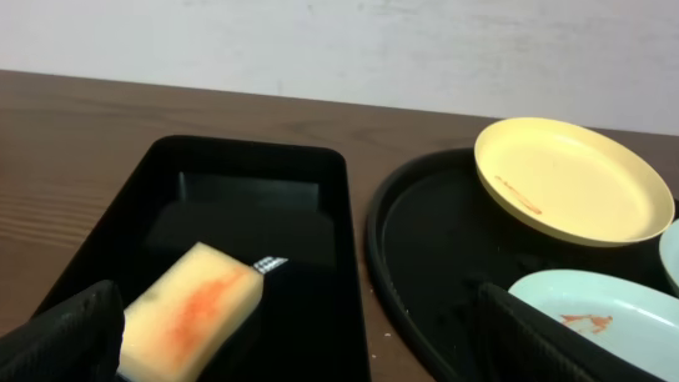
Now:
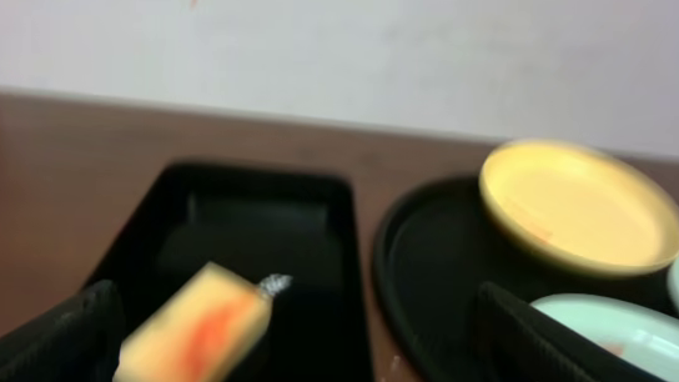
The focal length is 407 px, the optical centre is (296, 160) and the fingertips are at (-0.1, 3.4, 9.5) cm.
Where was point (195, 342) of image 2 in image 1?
[186, 318]
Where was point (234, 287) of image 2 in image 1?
[225, 264]
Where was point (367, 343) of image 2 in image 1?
[361, 318]
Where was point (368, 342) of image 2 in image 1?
[362, 316]
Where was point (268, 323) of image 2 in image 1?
[261, 296]
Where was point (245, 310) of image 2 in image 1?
[237, 284]
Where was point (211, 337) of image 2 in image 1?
[203, 312]
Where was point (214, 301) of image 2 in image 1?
[205, 277]
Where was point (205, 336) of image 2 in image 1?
[196, 311]
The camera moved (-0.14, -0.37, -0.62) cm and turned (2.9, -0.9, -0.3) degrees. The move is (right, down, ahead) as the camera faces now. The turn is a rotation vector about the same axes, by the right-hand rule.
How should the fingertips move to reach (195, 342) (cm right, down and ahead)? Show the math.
Match in image 1: (186, 318)
Lens distortion: small
Without the rotation = (186, 318) rotated by (-2.9, 0.9, 0.3) degrees = (190, 341)
Parallax in x = 190 - 195 = -5 px, too small to triangulate
Depth ~ 24.3 cm
Right of the camera ~ -6.1 cm
Down from the camera ~ 11.0 cm
From the fingertips = (right, down, depth) - fingertips = (-6.1, 11.0, 24.3) - (-0.1, 3.4, 9.5) = (-6.0, 7.6, 14.8) cm
Between the fingers? no
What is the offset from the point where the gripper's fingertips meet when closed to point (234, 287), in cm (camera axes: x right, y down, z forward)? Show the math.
Match in image 1: (225, 264)
Lens distortion: small
Without the rotation = (225, 264) rotated by (-2.9, 0.9, 0.3) degrees = (230, 286)
Parallax in x = 230 - 234 = -4 px, too small to triangulate
Depth ~ 28.2 cm
Right of the camera = (x - centre x) * depth / focal length = (234 - 296) * 28.2 / 407 = -4.3 cm
Down from the camera = (y - centre y) * depth / focal length = (287 - 160) * 28.2 / 407 = 8.8 cm
From the fingertips = (right, down, depth) - fingertips = (-4.3, 8.8, 28.2) - (-0.1, 3.4, 9.5) = (-4.2, 5.4, 18.7) cm
Between the fingers? no
